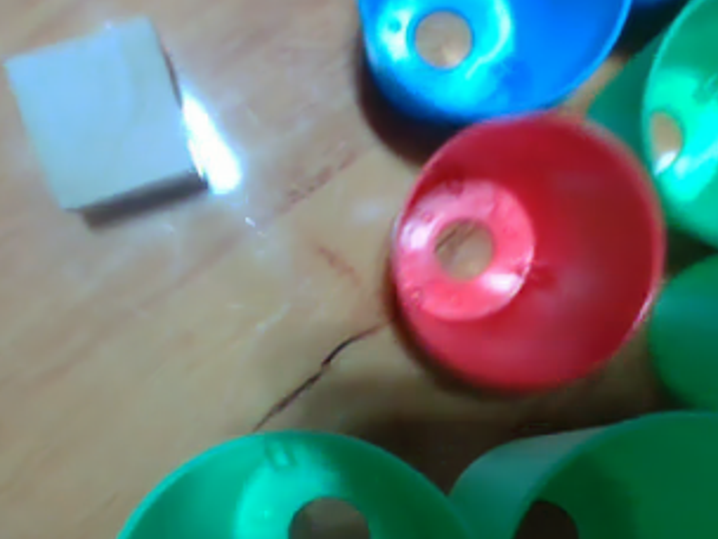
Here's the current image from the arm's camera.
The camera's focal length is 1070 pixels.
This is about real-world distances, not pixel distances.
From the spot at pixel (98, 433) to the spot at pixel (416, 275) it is 132 mm.
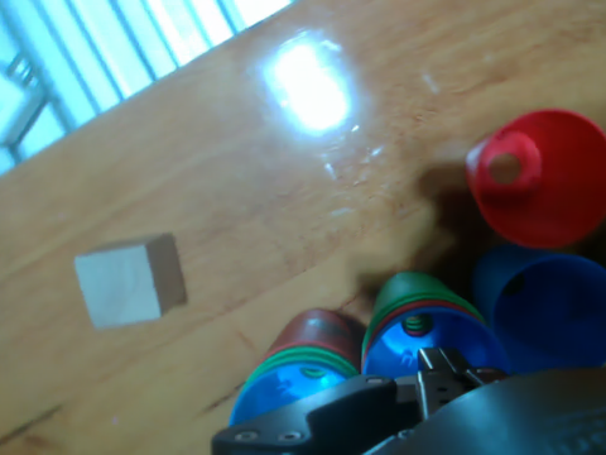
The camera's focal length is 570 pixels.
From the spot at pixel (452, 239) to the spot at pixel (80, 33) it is 298 mm.
